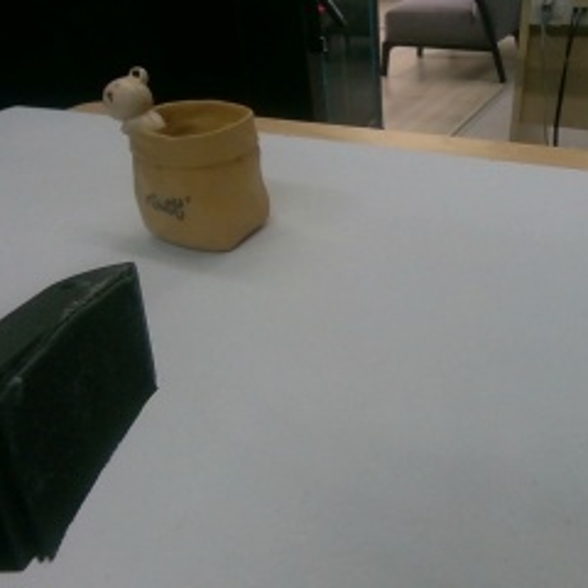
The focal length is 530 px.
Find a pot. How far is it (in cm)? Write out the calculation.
Location: (192, 180)
Edges: (137, 186), (260, 167)
Size in the image = √((260 − 137)² + (186 − 167)²) = 124 px
True size ≈ 7.7 cm
Distance = focal length × true size / size in the image = 530 × 7.7 / 124 = 32.9 cm
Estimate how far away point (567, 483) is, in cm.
19.0
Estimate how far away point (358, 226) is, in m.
0.363
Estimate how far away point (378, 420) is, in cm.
22.1
